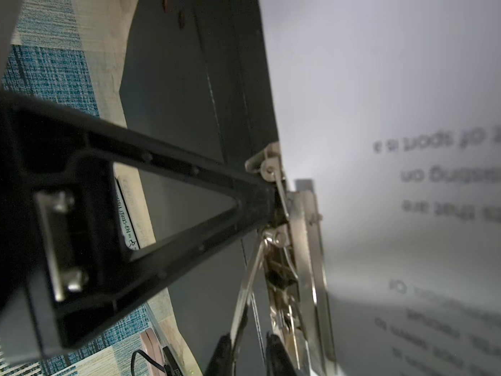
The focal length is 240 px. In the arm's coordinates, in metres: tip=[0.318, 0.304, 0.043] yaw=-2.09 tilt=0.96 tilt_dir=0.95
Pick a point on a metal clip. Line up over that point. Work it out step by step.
Metal clip: pixel (308, 279)
Spot straight below the gripper: (292, 321)
Error right in the image ~ 0.008 m
Error up in the image ~ 0.026 m
Image right, in the arm's axes = (cos(yaw), sin(yaw)) = (cos(-2.09), sin(-2.09)) = (-0.496, -0.868)
Image up, in the arm's axes = (-sin(yaw), cos(yaw)) = (0.868, -0.496)
Move = error right * image right + error up * image up = 0.008 * (-0.496, -0.868) + 0.026 * (0.868, -0.496) = (0.019, -0.020) m
New position = tip + move = (0.318, 0.304) + (0.019, -0.020) = (0.337, 0.284) m
Length of the move = sqrt(0.019**2 + (-0.020)**2) = 0.028 m
Lined up to begin with (within 0.02 m)? 0.028 >= 0.02, so no
